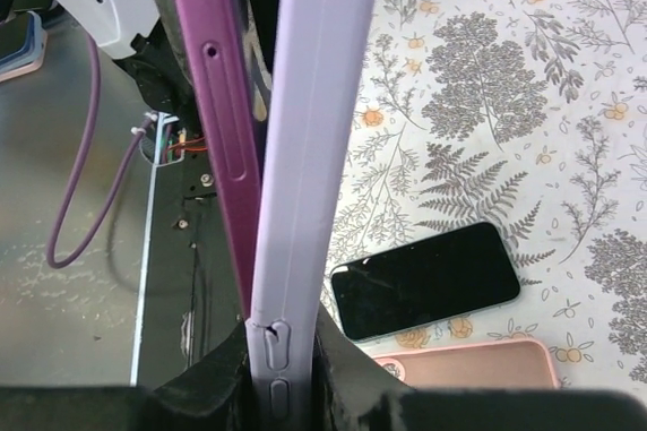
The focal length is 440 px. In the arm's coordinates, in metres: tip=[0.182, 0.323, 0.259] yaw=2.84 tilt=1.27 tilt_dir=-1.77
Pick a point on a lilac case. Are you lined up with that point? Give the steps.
Lilac case: at (208, 7)
Going straight down, the gripper lands at: (383, 383)
Gap right in the image ≈ 0.025 m (measured parallel to the ground, though from here the point appears left of the landing spot)
Gap up in the image ≈ 0.013 m
Image right, in the arm's axes = (cos(yaw), sin(yaw)) = (cos(2.84), sin(2.84)) = (-0.955, 0.297)
Image up, in the arm's axes = (-sin(yaw), cos(yaw)) = (-0.297, -0.955)
Move = gap right · image right + gap up · image up = 0.025 · (-0.955, 0.297) + 0.013 · (-0.297, -0.955) = (-0.028, -0.005) m
New position = tip + move = (0.182, 0.323) + (-0.028, -0.005) = (0.154, 0.318) m
Length of the move = √((-0.028)² + (-0.005)²) = 0.028 m
Lined up (within 0.02 m)? 0.028 ≥ 0.02, so no
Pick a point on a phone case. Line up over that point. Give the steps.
Phone case: at (517, 363)
Going straight down, the gripper lands at: (383, 383)
Gap right in the image ≈ 0.102 m
Gap up in the image ≈ 0.009 m
Image right, in the arm's axes = (cos(yaw), sin(yaw)) = (cos(2.84), sin(2.84)) = (-0.955, 0.297)
Image up, in the arm's axes = (-sin(yaw), cos(yaw)) = (-0.297, -0.955)
Move = gap right · image right + gap up · image up = 0.102 · (-0.955, 0.297) + 0.009 · (-0.297, -0.955) = (-0.100, 0.022) m
New position = tip + move = (0.182, 0.323) + (-0.100, 0.022) = (0.082, 0.345) m
Length of the move = √((-0.100)² + 0.022²) = 0.102 m
Already lined up (within 0.02 m)? 0.102 ≥ 0.02, so no
